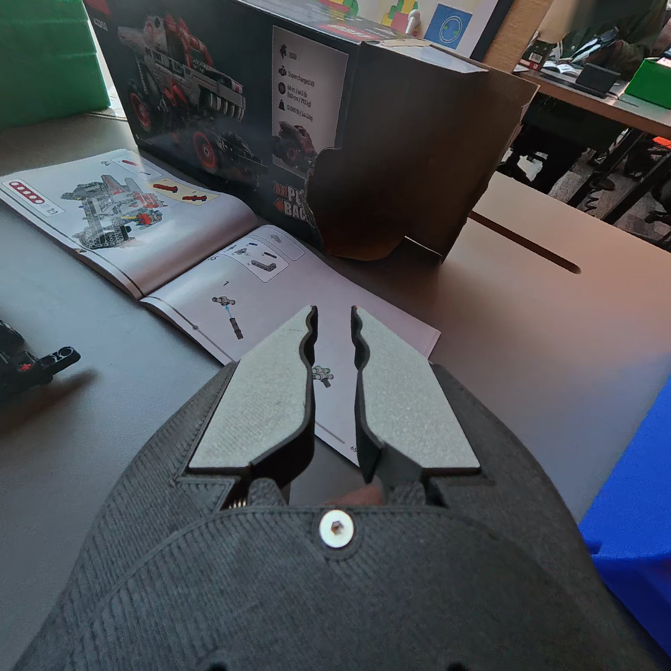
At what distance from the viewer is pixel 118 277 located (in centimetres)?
19.2

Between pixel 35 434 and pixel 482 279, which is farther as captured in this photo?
pixel 482 279

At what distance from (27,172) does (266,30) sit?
25.6 cm

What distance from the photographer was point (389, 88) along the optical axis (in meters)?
0.169

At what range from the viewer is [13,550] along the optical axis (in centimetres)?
12.0

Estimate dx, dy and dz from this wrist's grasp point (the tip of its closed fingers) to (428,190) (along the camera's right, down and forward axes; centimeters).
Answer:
(8.5, -11.8, 10.4)

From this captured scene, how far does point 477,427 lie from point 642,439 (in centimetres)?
20.8

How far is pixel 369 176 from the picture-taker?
23.9cm

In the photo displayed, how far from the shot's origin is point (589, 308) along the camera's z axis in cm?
28.4

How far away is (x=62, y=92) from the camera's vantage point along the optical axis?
313 millimetres

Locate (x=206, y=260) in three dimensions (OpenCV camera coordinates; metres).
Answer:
(-0.104, -0.060, 0.227)

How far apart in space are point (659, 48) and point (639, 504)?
2511 millimetres

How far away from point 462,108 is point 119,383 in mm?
294

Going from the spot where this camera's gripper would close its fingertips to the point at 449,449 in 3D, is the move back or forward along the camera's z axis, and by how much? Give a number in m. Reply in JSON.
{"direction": "back", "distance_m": 0.085}

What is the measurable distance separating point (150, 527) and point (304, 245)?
0.244 metres

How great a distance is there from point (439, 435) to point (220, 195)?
0.282 meters

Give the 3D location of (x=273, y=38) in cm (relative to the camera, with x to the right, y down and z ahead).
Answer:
(-3.8, -18.1, 17.1)

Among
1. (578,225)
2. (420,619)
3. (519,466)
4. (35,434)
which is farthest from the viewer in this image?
(578,225)

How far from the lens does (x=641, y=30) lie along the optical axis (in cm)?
125.1

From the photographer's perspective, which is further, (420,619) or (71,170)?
(71,170)

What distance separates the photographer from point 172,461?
0.064 meters

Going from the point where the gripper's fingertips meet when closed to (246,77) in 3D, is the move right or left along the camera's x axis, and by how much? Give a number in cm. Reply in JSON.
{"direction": "left", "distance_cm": 6.1}

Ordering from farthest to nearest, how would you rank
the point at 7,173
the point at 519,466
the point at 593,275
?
1. the point at 593,275
2. the point at 7,173
3. the point at 519,466

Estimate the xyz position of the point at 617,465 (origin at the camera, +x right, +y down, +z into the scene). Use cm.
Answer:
(18.4, 8.5, 18.3)

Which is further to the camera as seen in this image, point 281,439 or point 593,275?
point 593,275

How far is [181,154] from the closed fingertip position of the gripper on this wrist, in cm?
26.5

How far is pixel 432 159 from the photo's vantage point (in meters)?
0.238
